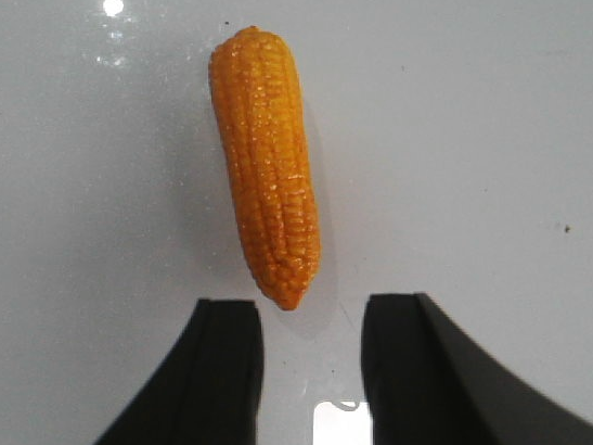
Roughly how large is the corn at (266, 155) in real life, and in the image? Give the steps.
Real size ≈ 13.6 cm
Edge pixels: (245, 28), (291, 308)
Apparent size = sqrt((291 - 245)^2 + (308 - 28)^2) = 284 px
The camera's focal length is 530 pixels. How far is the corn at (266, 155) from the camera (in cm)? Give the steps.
Depth = focal length * real size / apparent size = 530 * 13.6 / 284 = 25.4 cm
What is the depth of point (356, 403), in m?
0.267
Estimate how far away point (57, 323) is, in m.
0.265
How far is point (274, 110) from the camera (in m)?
0.247
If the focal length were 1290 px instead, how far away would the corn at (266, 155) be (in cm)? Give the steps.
Depth = focal length * real size / apparent size = 1290 * 13.6 / 284 = 61.8 cm
